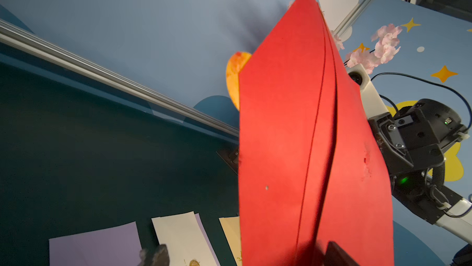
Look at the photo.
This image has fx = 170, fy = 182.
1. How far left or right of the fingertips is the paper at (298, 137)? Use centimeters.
My estimate is 2.7 centimeters right.
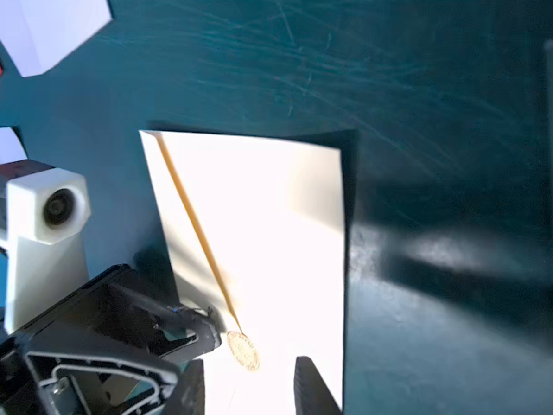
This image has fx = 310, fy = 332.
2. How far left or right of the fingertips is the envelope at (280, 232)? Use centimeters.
My estimate is 1.4 centimeters right.
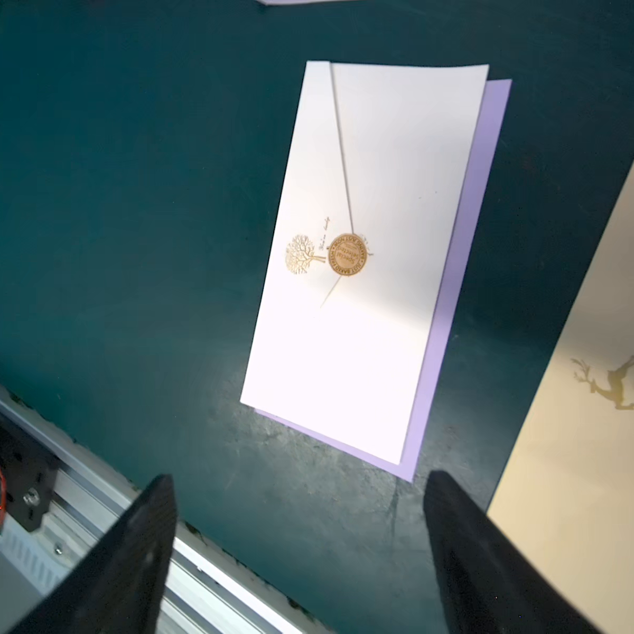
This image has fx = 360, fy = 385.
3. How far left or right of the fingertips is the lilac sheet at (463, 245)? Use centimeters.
My estimate is 9.8 centimeters right.
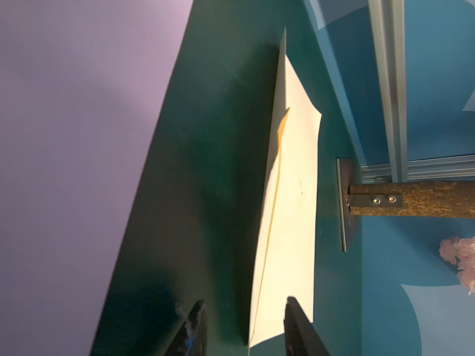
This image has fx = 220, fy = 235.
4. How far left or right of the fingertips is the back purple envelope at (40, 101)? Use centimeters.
My estimate is 5.8 centimeters left.
